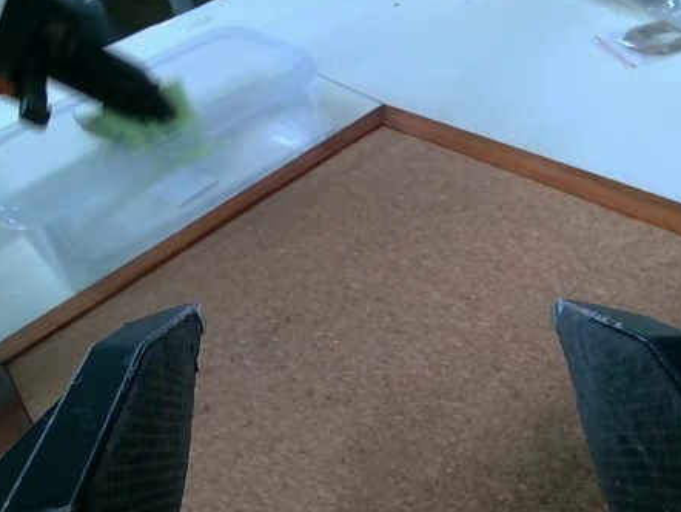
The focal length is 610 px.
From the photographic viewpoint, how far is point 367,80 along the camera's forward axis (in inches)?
18.85

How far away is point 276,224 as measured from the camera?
0.34 metres

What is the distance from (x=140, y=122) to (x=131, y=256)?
0.08 meters

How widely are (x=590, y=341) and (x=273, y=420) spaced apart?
0.547ft

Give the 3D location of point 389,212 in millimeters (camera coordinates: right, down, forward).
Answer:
(25, -23, 323)

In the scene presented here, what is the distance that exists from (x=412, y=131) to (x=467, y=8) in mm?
229

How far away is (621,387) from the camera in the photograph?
3.20 inches

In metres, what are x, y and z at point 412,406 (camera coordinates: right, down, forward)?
(0.027, 0.057, 0.227)

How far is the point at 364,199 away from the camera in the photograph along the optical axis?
13.26 inches

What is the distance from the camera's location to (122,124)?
14.12 inches

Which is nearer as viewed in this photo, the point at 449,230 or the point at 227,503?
the point at 227,503

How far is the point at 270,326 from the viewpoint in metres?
0.28

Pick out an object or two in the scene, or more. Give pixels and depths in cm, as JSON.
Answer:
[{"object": "green note", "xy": [131, 125], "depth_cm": 36.0}]

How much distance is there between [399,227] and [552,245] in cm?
7.6

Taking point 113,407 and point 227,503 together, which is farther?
point 227,503

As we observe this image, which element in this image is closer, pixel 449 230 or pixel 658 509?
pixel 658 509

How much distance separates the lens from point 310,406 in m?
0.24

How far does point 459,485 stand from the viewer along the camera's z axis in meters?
0.20
